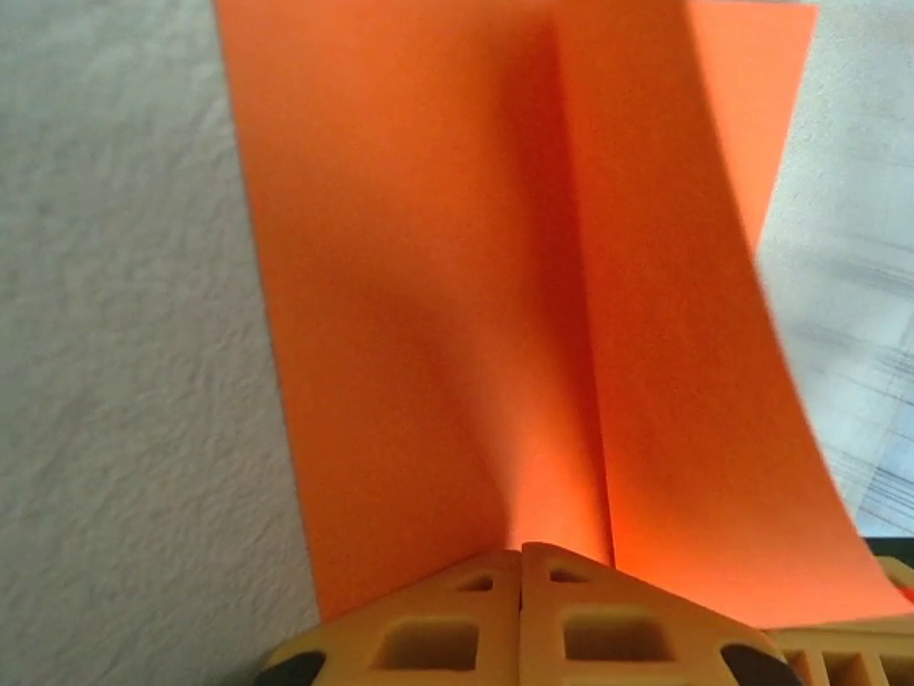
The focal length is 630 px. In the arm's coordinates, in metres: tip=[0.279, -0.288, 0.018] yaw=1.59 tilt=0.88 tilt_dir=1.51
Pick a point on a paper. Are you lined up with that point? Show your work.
Paper: pixel (405, 135)
Going straight down, the gripper lands at: (504, 565)
Gap right in the image ≈ -0.014 m
Gap up in the image ≈ 0.064 m
Image right, in the arm's axes = (cos(yaw), sin(yaw)) = (cos(1.59), sin(1.59)) = (-0.019, 1.000)
Image up, in the arm's axes = (-sin(yaw), cos(yaw)) = (-1.000, -0.019)
Move = gap right × image right + gap up × image up = -0.014 × (-0.019, 1.000) + 0.064 × (-1.000, -0.019) = (-0.064, -0.015) m
New position = tip + move = (0.279, -0.288) + (-0.064, -0.015) = (0.215, -0.303) m
Length of the move = √((-0.064)² + (-0.015)²) = 0.066 m
Lined up (within 0.02 m)? 0.066 ≥ 0.02, so no
